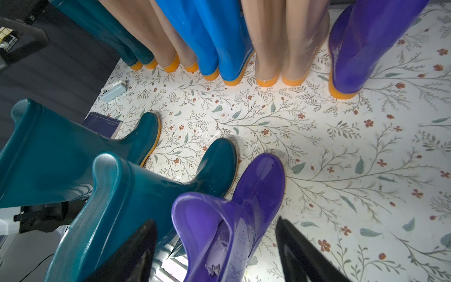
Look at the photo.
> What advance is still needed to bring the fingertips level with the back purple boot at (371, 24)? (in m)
0.202 m.
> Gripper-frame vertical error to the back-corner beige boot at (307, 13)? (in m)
0.140 m up.
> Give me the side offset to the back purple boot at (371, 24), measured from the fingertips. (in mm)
212 mm to the right.
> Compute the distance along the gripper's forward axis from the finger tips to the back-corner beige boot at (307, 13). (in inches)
9.2 in.
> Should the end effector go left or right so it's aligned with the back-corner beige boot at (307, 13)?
Right.
